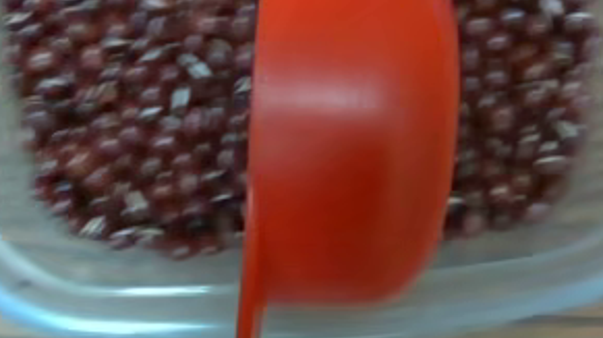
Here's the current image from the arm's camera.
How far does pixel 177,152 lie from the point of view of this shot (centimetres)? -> around 15.7cm
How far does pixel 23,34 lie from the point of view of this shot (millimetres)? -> around 155mm
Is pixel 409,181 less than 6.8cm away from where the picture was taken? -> nope
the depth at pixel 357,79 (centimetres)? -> around 9.2cm
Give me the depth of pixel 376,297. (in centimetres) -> around 10.4cm
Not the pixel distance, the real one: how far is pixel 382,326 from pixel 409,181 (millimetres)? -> around 115mm
